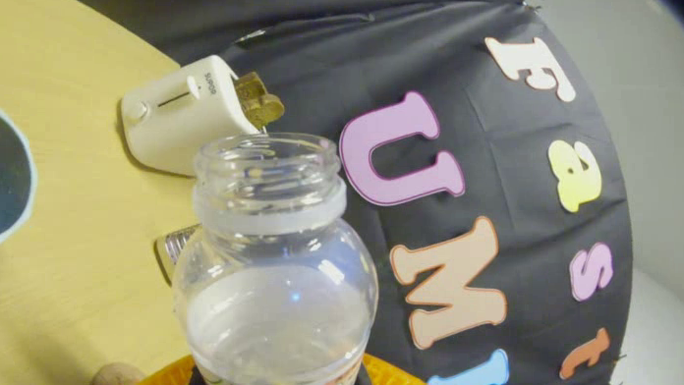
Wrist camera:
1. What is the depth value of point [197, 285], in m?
0.079 metres
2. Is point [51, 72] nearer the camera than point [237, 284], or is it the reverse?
point [237, 284]
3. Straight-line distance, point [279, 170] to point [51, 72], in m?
0.424 metres
